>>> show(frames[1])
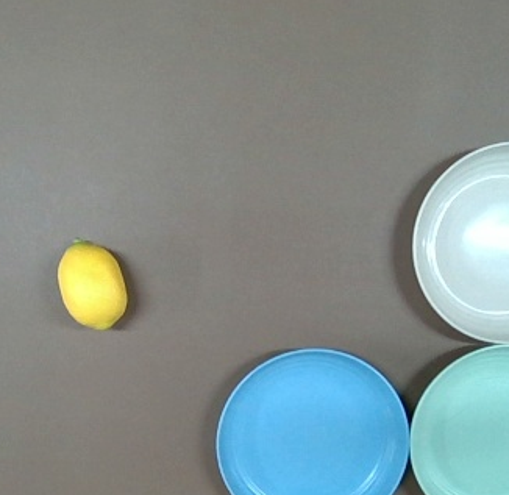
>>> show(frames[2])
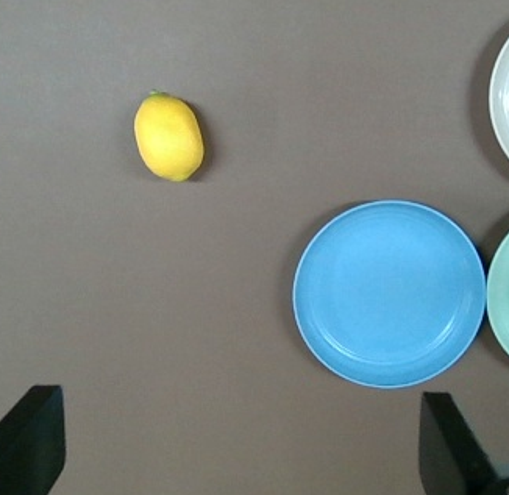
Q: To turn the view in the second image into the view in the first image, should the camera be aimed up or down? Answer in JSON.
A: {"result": "up"}
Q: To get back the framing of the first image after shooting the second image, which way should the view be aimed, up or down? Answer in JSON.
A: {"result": "up"}
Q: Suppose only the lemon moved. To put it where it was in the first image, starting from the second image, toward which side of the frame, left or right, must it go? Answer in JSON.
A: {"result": "left"}
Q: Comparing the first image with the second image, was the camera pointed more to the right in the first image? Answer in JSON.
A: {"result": "yes"}
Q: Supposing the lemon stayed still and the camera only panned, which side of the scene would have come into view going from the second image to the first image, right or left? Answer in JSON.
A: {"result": "right"}
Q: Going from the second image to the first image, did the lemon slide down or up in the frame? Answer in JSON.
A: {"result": "down"}
